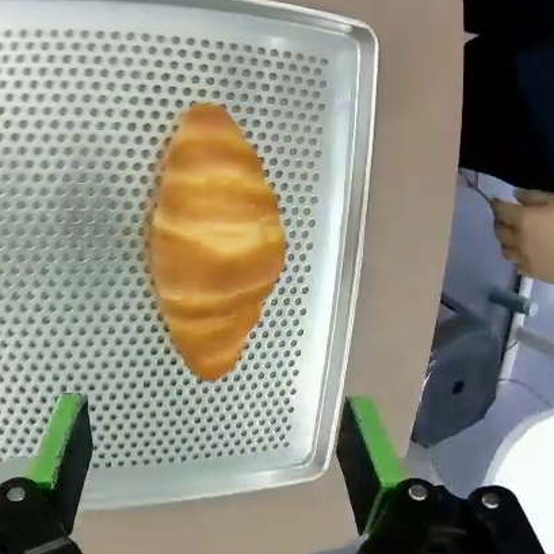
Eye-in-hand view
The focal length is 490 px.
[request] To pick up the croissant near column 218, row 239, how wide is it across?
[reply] about 6.7 cm
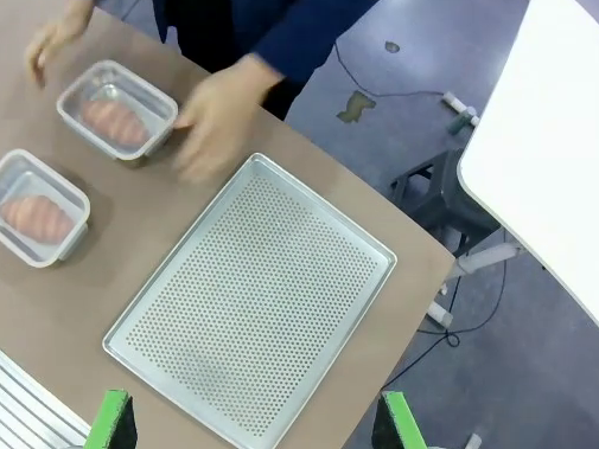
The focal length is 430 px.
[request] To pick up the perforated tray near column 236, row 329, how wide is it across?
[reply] about 30.8 cm
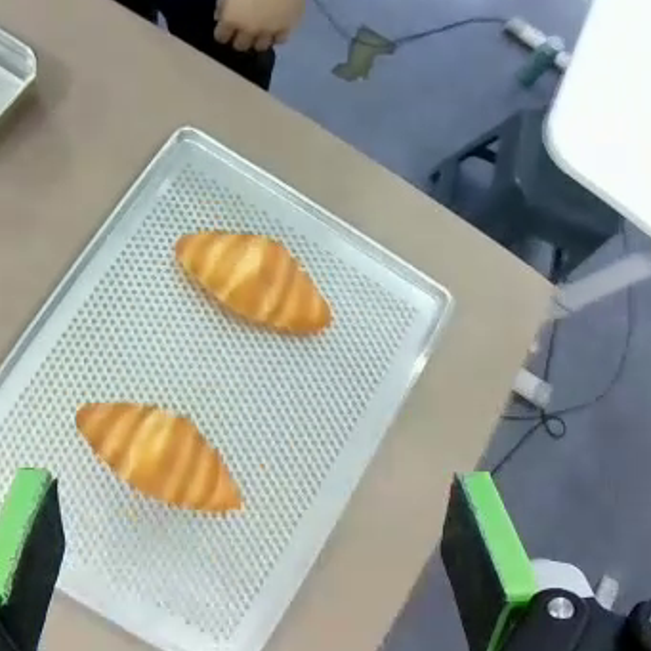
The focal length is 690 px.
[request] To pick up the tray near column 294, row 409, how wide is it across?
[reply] about 31.0 cm
